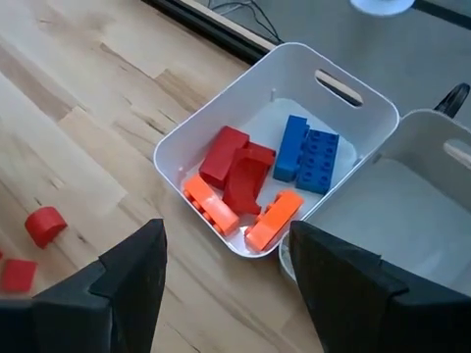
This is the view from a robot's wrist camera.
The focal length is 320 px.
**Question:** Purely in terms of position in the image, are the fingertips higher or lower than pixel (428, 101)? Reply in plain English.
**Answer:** In the image, the fingertips appear lower than pixel (428, 101).

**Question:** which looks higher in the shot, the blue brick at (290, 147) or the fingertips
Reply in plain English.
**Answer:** The blue brick at (290, 147) is higher in the shot.

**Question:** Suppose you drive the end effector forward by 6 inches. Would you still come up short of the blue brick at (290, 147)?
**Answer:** Yes

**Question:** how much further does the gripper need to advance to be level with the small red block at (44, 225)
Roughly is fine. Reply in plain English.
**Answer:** That'd be 8 inches.

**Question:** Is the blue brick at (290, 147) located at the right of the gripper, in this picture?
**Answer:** Yes

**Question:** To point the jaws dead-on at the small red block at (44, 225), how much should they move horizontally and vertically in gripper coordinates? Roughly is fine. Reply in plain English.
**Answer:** The gripper should go 7 inches left and 4 inches down.

